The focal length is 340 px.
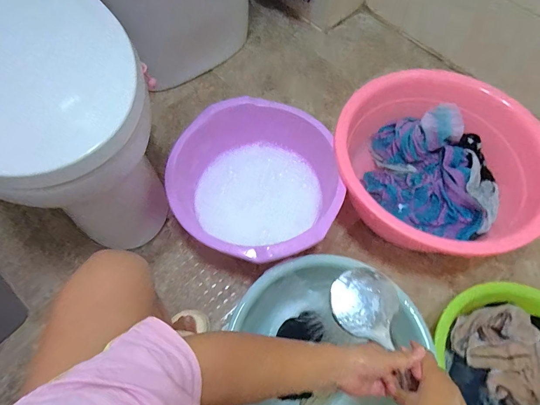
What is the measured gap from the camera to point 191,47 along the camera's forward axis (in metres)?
0.862

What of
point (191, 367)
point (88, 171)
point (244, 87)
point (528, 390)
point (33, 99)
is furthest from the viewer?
point (244, 87)

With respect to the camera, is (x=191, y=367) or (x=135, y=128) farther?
(x=135, y=128)

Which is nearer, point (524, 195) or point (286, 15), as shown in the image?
point (524, 195)

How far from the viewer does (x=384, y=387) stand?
0.453m

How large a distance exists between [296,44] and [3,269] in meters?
1.028

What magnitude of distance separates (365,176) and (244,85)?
18.59 inches

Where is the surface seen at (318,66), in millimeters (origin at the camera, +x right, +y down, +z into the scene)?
(153, -431, 1072)

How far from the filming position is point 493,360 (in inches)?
25.79

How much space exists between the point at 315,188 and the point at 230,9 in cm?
51.8

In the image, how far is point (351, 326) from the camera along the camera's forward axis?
18.63 inches

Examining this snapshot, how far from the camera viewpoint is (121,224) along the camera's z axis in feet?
2.621

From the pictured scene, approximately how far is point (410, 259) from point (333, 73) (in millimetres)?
611

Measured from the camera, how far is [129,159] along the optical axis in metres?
0.539

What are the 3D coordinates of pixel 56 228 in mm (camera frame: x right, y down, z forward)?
(-494, 59, 780)

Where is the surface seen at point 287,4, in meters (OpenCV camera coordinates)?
(0.056, -0.632, 1.080)

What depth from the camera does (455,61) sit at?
3.444ft

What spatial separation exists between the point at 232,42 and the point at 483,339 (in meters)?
0.956

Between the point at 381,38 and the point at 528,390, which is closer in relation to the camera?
the point at 528,390

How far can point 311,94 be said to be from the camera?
1.031 metres

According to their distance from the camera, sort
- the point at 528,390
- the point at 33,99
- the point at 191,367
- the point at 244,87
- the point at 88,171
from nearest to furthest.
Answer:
the point at 191,367, the point at 88,171, the point at 528,390, the point at 33,99, the point at 244,87

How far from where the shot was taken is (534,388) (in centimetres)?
63.3

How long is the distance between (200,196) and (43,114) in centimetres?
46.9
